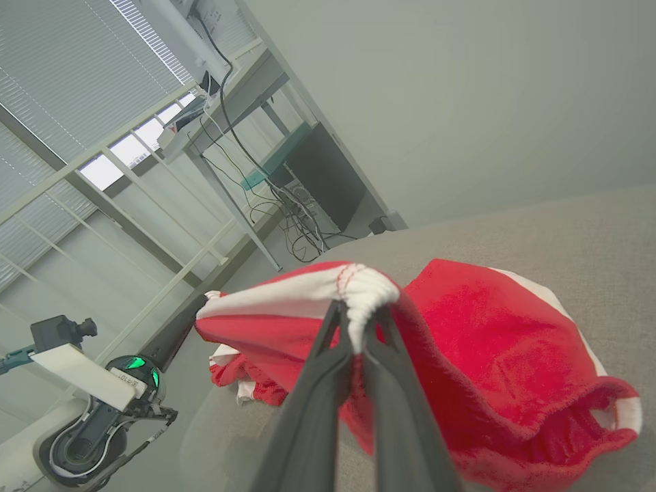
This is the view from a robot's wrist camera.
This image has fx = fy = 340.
the spot at pixel column 558, row 346 z-depth: 215 millimeters
garment (x, y): column 485, row 342
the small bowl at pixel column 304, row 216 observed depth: not in view
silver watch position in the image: no silver watch in this image
